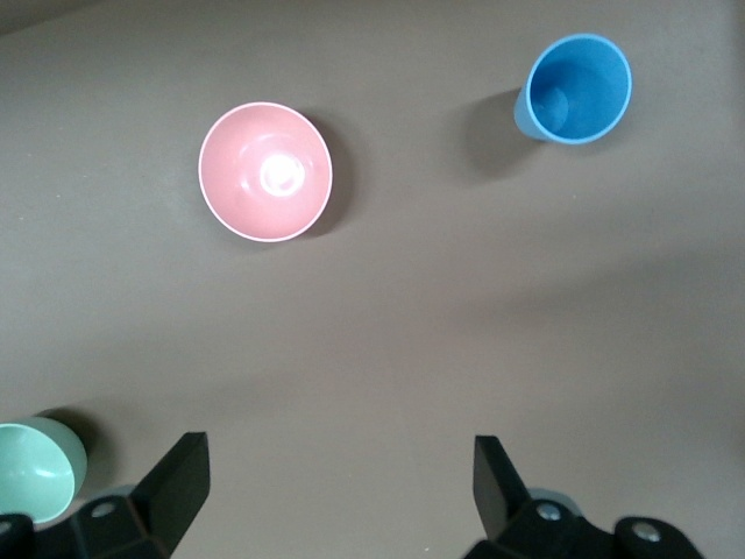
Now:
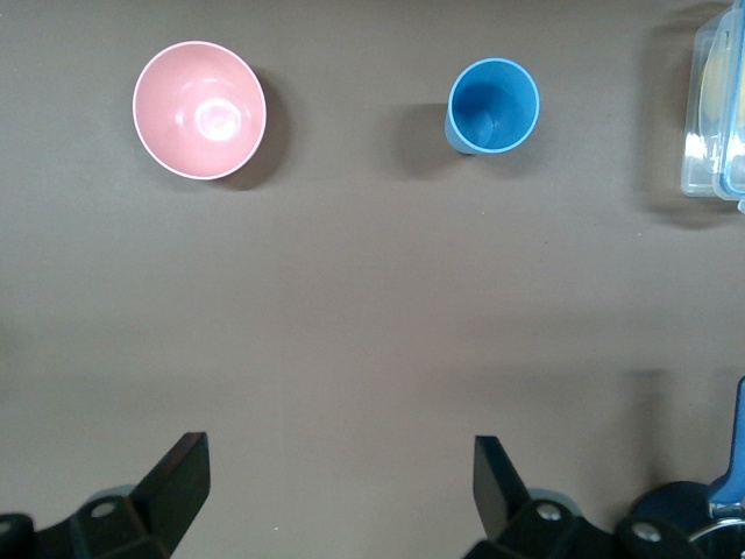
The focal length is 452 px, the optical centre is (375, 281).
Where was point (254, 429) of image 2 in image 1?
[386, 461]
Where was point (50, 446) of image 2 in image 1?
[203, 510]
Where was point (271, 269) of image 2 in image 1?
[368, 306]
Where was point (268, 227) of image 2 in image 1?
[354, 266]
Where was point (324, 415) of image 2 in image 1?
[451, 435]
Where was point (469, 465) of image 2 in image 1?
[613, 457]
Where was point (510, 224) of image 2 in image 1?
[608, 201]
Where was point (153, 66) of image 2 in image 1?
[210, 141]
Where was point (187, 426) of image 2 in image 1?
[322, 471]
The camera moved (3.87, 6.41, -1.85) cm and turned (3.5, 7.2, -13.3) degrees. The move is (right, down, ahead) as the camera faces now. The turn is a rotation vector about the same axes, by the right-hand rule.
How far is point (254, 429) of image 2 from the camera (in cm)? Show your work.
Match in image 1: (386, 461)
Lens distortion: small
Corrected for the turn = (386, 461) rotated by (-3.5, -7.2, 13.3) degrees = (282, 487)
Parallax in y = 487 - 429 = 58 px
Pixels from centre = 487 - 281 = 206 px
Depth = (focal length × move down - pixels from centre × move ahead) / parallax = (452 × 6.41 - 206 × (-1.85)) / 58 = (2897.32 - (-381.1)) / 58 = 3278.42 / 58 = 56.5 cm
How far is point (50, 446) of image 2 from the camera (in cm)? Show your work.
Match in image 1: (203, 510)
Lens distortion: small
Corrected for the turn = (203, 510) rotated by (-3.5, -7.2, 13.3) degrees = (70, 505)
Parallax in y = 505 - 446 = 59 px
Pixels from centre = 505 - 281 = 224 px
Depth = (focal length × move down - pixels from centre × move ahead) / parallax = (452 × 6.41 - 224 × (-1.85)) / 59 = (2897.32 - (-414.4)) / 59 = 3311.72 / 59 = 56.1 cm
